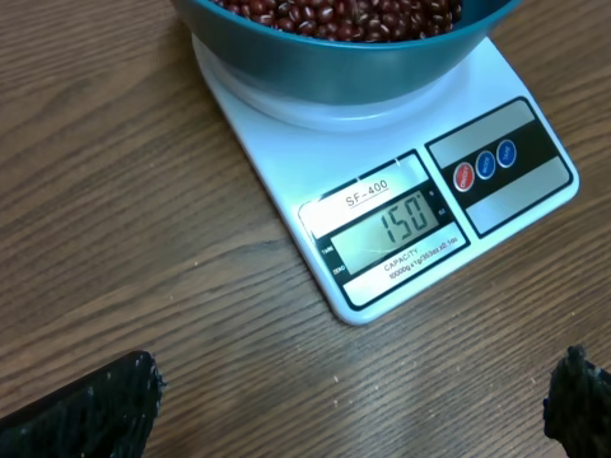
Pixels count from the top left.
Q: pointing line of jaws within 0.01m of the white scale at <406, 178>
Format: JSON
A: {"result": false}
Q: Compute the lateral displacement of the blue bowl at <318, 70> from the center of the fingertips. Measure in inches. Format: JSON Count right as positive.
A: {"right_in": -0.6}
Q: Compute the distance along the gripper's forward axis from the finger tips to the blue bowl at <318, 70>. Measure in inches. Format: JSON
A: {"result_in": 3.2}
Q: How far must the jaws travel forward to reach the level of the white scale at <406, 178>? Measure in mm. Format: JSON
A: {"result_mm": 126}
